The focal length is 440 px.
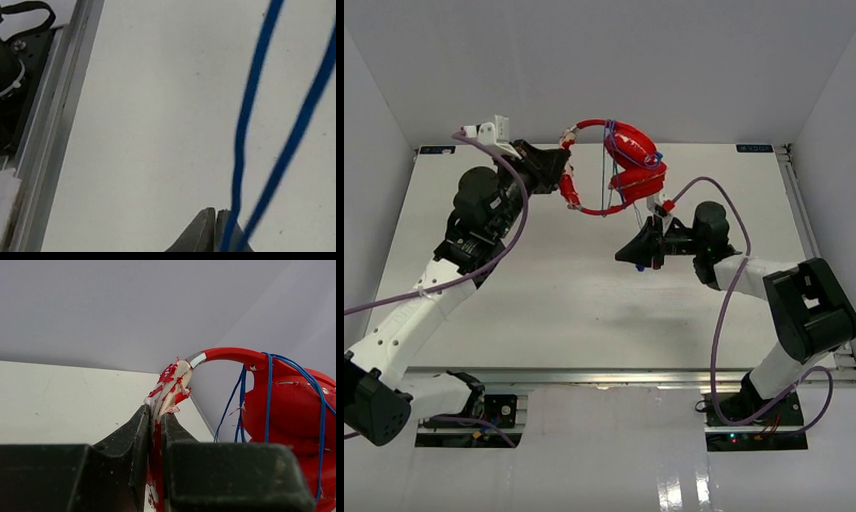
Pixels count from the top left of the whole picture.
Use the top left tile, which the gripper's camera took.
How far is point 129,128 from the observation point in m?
0.435

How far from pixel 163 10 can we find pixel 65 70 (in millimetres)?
139

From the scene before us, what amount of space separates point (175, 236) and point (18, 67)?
301 mm

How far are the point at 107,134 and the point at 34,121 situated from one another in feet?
0.335

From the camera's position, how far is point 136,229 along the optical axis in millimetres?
352

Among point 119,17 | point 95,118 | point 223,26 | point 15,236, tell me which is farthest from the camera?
point 119,17

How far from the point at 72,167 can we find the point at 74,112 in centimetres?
8.8

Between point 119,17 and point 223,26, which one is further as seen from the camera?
point 119,17

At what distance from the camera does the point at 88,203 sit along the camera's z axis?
38.9 centimetres

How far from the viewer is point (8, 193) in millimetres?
433

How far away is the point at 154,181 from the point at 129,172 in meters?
0.030

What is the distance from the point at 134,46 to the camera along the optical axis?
20.70 inches

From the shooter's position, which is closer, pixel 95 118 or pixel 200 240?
pixel 200 240

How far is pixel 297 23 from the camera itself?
1.478 feet

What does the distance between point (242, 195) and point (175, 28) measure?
25.3 centimetres

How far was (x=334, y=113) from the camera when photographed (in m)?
0.357

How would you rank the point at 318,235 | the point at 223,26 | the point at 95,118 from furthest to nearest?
the point at 223,26 > the point at 95,118 > the point at 318,235

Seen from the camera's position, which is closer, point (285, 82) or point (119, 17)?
point (285, 82)

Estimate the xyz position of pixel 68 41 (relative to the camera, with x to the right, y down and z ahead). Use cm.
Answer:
(-12.4, -10.6, 59.4)

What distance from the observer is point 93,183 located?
15.84 inches

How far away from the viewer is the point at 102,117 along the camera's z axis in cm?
45.9

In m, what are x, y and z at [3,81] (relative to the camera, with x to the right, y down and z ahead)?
(-0.178, -0.048, 0.518)

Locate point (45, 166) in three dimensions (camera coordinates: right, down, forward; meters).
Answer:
(-0.118, 0.041, 0.446)
